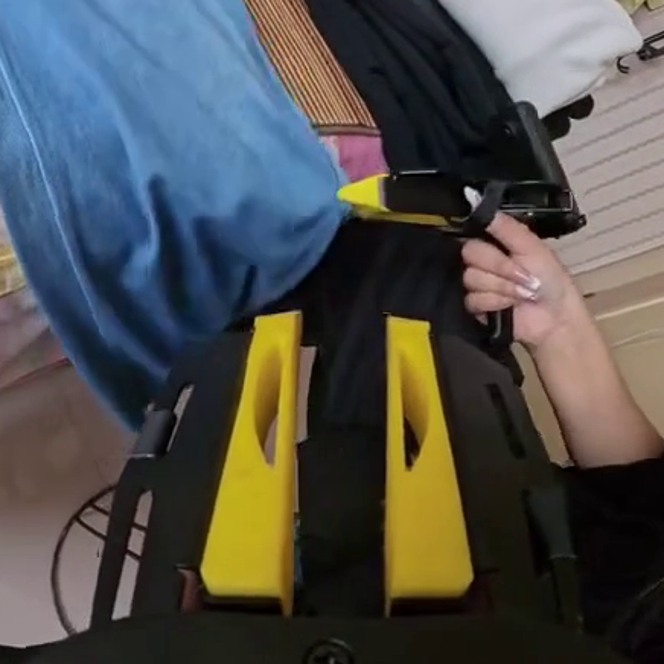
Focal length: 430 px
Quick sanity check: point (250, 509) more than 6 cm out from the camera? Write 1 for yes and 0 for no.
1
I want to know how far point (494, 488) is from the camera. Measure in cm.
Close to 7.5 cm.
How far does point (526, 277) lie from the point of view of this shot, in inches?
11.5 in, roughly.
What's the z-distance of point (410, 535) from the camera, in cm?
About 6.9 cm from the camera.
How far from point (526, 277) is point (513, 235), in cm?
Approximately 3.2 cm.
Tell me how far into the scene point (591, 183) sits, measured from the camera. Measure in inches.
80.8 in, roughly.
